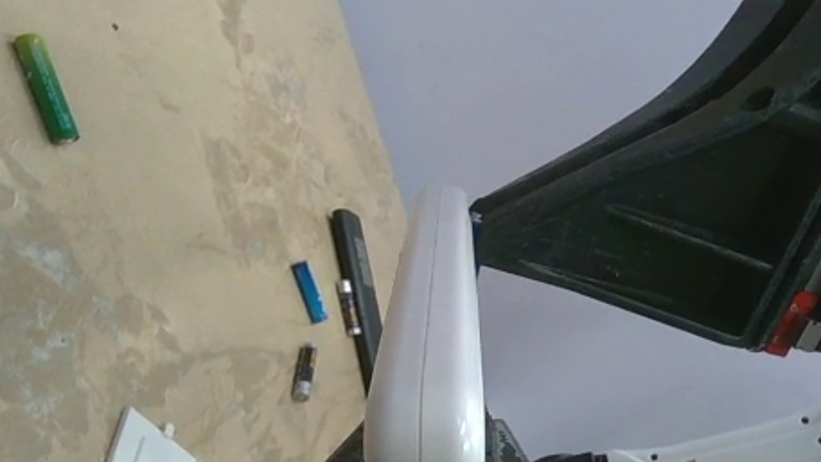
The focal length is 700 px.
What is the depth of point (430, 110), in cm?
78.5
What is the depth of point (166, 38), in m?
0.391
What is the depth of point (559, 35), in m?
0.748
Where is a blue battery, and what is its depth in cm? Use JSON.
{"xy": [304, 274], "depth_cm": 47.2}
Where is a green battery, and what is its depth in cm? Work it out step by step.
Pixel: (31, 51)
Endpoints: (24, 34), (66, 141)
Size in the image = sqrt((66 - 24)^2 + (141 - 34)^2) = 115 px
Physical size ≈ 4.4 cm
Depth = focal length * physical size / size in the image = 700 * 4.4 / 115 = 26.8 cm
